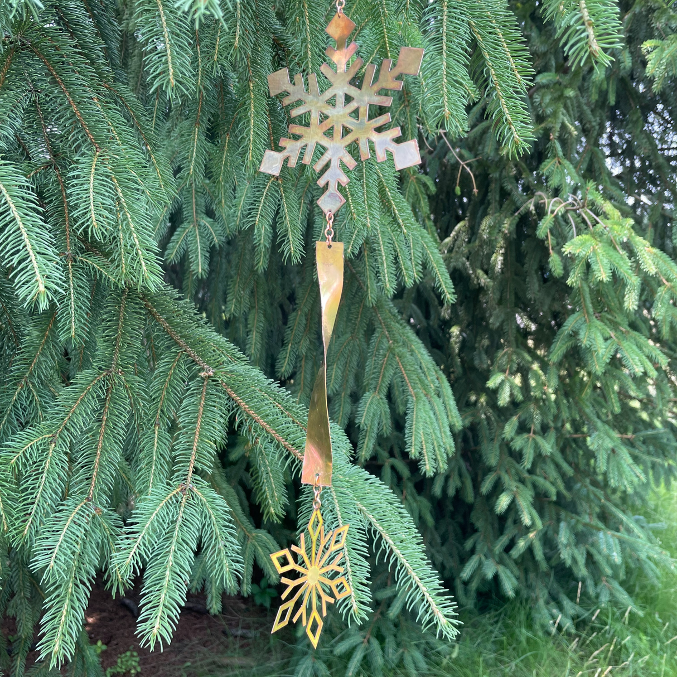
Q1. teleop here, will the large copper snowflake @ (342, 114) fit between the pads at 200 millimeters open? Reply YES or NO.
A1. YES

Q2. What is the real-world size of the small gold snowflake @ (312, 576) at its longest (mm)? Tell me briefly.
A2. A ruler laid along the small gold snowflake @ (312, 576) would read about 101 millimeters.

